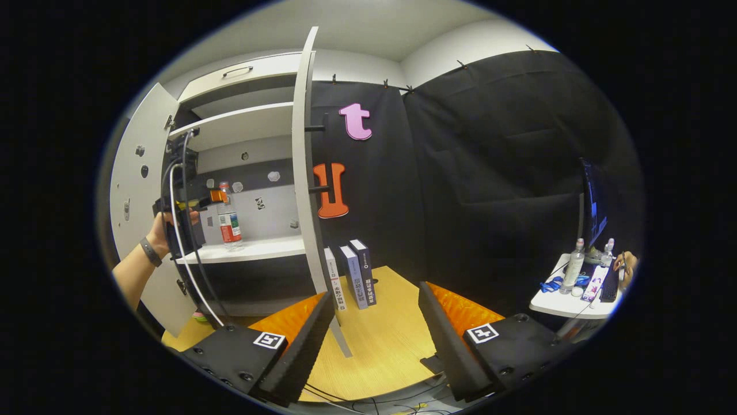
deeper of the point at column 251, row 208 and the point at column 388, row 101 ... the point at column 388, row 101
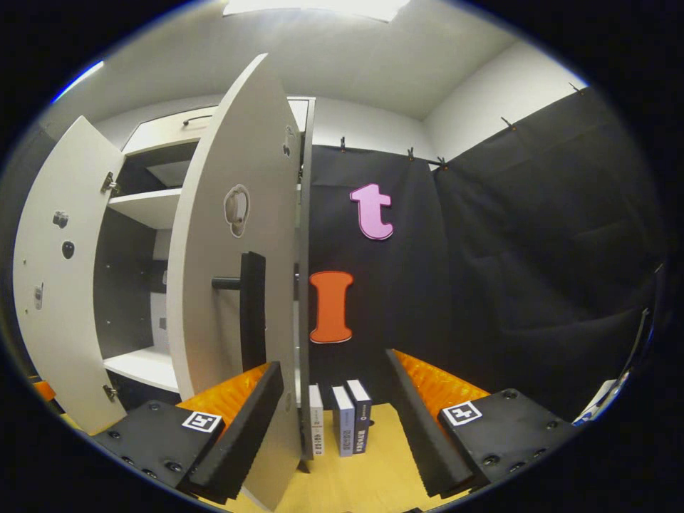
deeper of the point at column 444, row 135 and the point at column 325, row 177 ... the point at column 444, row 135
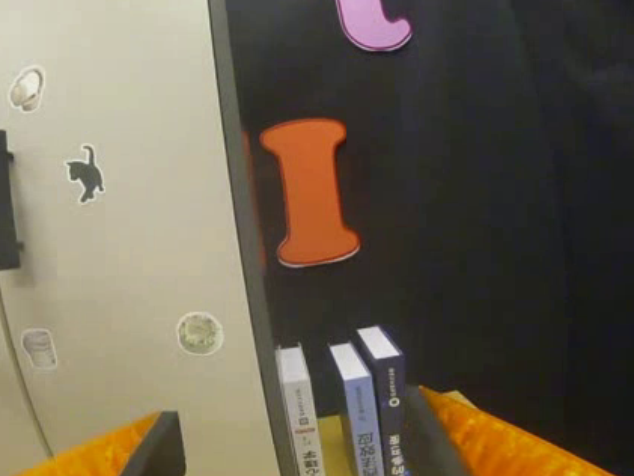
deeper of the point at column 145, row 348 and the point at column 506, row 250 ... the point at column 506, row 250
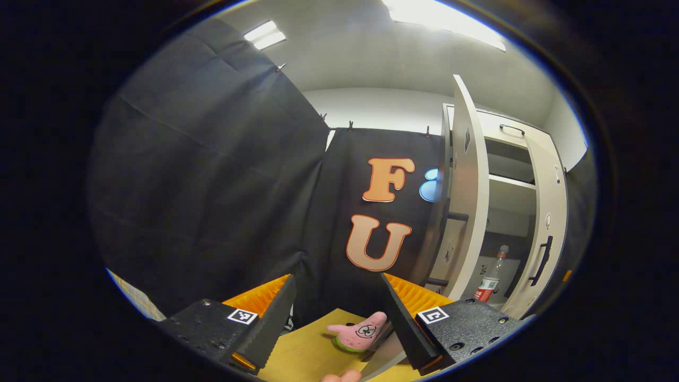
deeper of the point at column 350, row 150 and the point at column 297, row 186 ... the point at column 350, row 150
